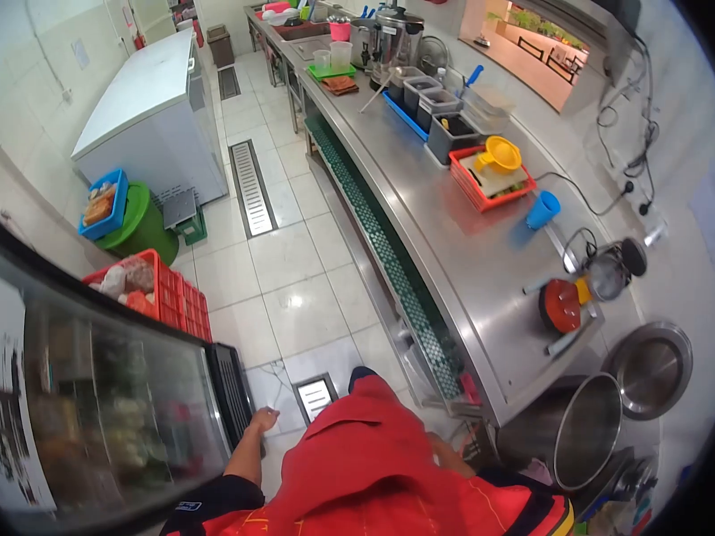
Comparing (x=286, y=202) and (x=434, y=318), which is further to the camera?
(x=286, y=202)

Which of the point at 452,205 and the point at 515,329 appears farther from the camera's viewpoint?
the point at 452,205

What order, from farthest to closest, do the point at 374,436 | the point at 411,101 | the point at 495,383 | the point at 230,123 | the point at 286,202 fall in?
the point at 230,123 > the point at 286,202 > the point at 411,101 > the point at 495,383 > the point at 374,436

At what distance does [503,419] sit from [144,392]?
106.0 centimetres

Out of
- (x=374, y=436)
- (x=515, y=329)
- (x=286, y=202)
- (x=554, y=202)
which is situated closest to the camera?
(x=374, y=436)

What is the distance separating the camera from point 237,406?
1.053 metres

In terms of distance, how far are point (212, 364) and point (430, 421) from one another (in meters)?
1.084

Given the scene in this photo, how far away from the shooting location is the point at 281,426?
4.037 feet

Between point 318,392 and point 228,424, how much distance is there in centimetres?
53.0

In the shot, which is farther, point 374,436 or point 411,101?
point 411,101

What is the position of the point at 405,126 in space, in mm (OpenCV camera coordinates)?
(211, -585, 1028)

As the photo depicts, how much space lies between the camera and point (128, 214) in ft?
3.633

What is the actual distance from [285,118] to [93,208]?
179.2 centimetres

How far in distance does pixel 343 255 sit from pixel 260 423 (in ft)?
3.806

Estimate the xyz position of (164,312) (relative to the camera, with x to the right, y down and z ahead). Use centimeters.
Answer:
(-81.3, 20.7, 95.3)

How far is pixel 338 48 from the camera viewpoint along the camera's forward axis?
104.2cm

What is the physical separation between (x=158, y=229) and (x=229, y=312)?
664 mm

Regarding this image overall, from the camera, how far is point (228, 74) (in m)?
2.420

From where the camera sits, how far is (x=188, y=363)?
918mm

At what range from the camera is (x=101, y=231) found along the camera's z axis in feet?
3.091

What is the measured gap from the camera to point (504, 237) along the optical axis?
0.818 metres

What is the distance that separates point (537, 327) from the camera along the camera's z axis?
679 mm

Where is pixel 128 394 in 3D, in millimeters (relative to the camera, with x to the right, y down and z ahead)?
(-685, 411, 557)
